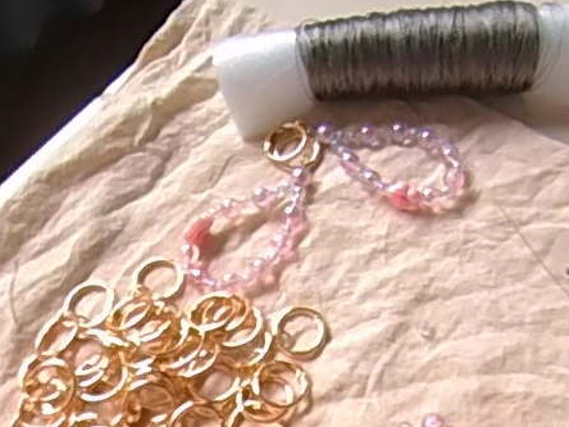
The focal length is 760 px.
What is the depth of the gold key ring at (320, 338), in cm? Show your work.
Edges: (275, 334), (329, 333)
Real size ≈ 2.3 cm
Apparent size = √((329 − 275)² + (334 − 333)²) = 54 px
Depth = focal length × real size / apparent size = 760 × 2.3 / 54 = 32.4 cm
